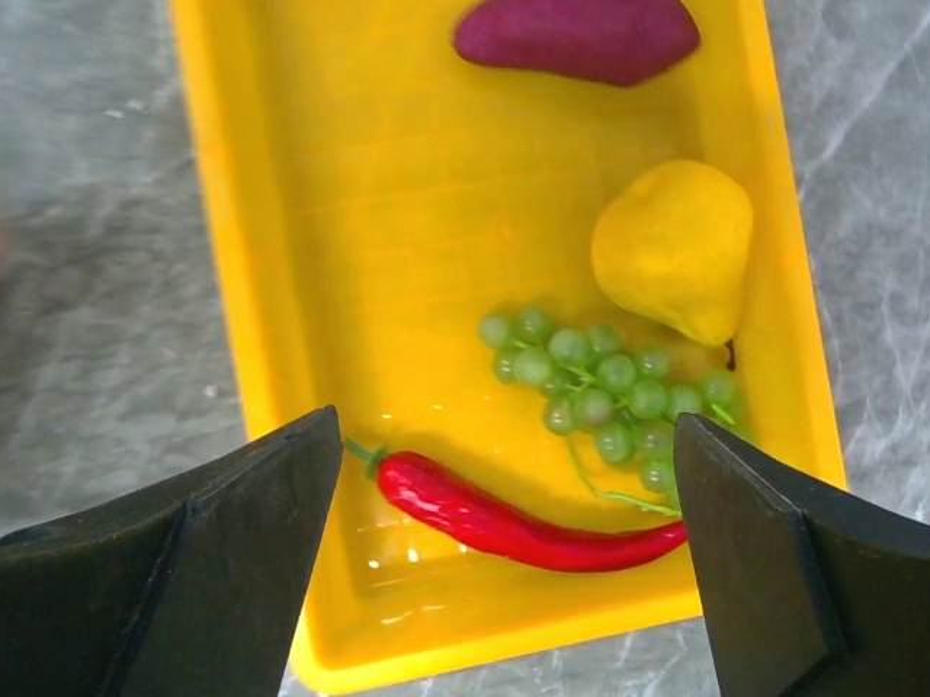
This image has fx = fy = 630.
Question: If something were placed exactly halfway between the yellow fruit @ (672,231) and the red chili @ (423,490), would it appear to the right of the yellow fruit @ (672,231)?
Answer: no

Question: Rotate the picture so its right edge becomes the top. Is the yellow fruit @ (672,231) now below or above the red chili @ (423,490)?
Answer: above

